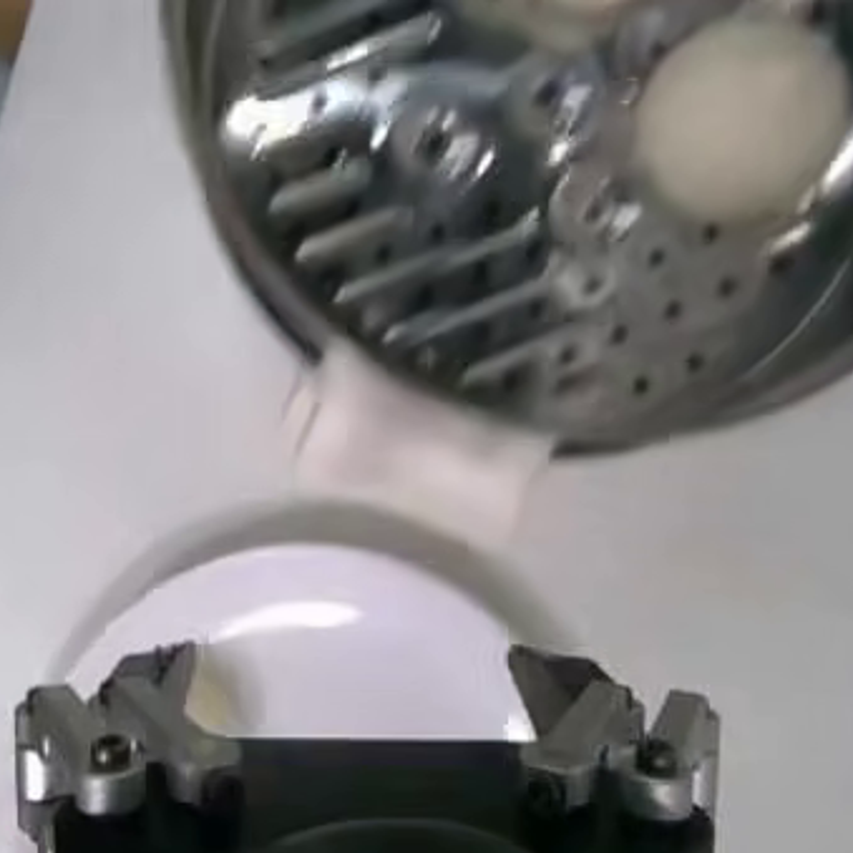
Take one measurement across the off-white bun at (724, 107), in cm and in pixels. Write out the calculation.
Actual size ≈ 7.3 cm
Endpoints: (658, 68), (824, 167)
Apparent size = √((824 - 658)² + (167 - 68)²) = 193 px
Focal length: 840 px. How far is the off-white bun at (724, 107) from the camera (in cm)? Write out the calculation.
Distance from the camera = focal length × actual size / apparent size = 840 × 7.3 / 193 = 31.8 cm
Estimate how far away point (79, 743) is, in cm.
14.9
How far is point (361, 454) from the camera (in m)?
0.291
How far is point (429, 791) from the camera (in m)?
0.150
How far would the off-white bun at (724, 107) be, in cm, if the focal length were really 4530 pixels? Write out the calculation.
Distance from the camera = focal length × actual size / apparent size = 4530 × 7.3 / 193 = 171.3 cm
